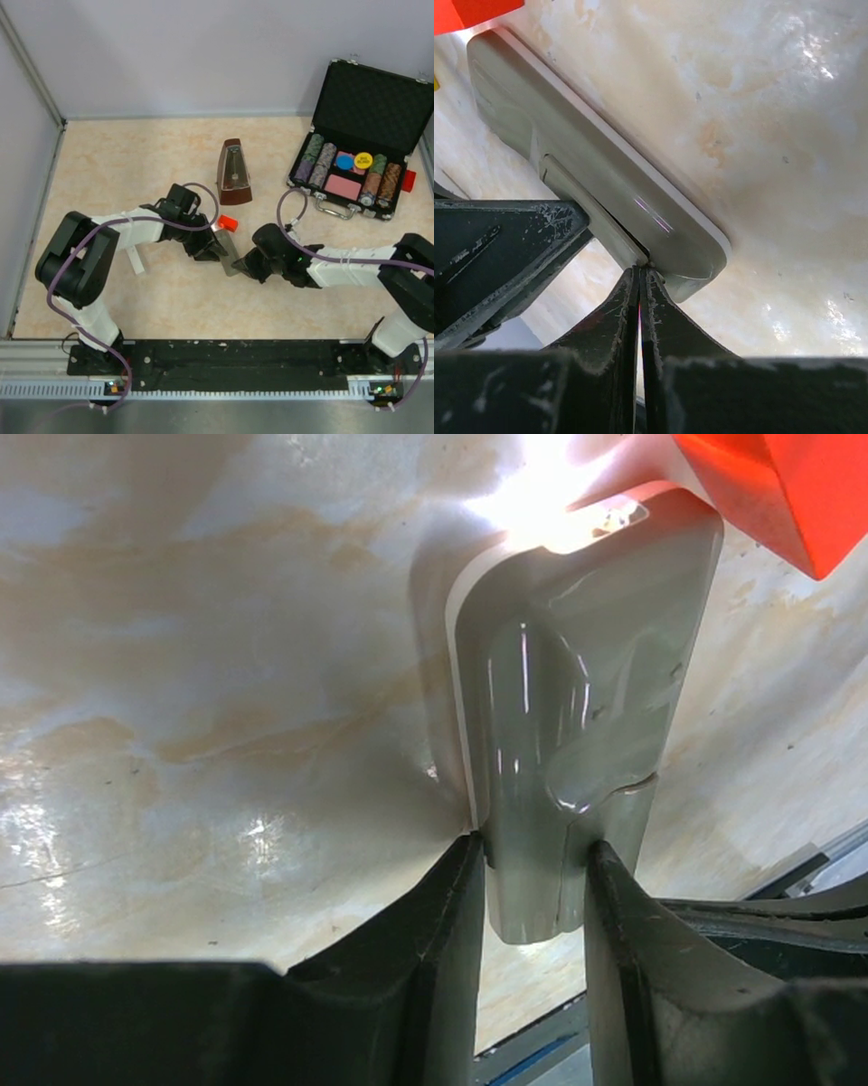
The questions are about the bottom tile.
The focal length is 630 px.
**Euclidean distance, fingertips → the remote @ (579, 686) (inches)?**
About 2.3 in.

